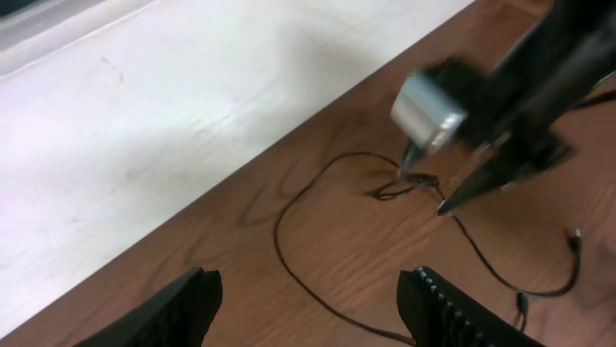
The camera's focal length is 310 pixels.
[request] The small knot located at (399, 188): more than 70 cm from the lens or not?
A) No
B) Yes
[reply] A)
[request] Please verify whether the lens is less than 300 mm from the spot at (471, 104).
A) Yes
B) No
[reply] A)
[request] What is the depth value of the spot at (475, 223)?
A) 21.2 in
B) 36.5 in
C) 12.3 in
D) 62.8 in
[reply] A)
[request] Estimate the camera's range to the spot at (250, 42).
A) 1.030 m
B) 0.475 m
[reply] B)
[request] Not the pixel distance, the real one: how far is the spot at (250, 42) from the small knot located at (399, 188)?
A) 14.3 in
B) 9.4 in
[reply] A)
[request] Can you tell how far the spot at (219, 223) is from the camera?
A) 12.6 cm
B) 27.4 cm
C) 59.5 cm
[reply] C)
